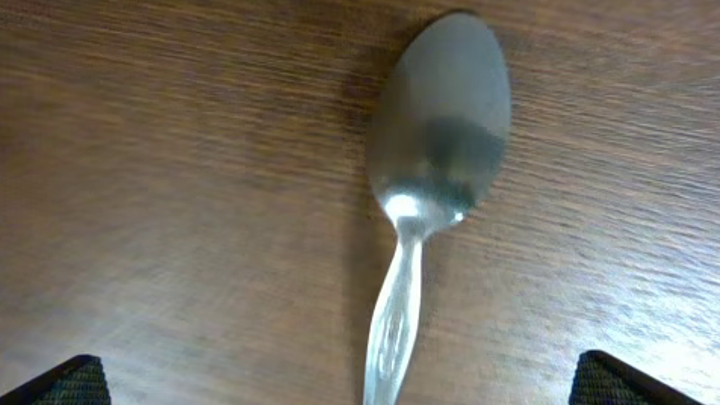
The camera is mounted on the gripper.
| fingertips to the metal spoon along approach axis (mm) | 24 |
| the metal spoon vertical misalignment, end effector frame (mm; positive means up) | +44 |
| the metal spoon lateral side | right |
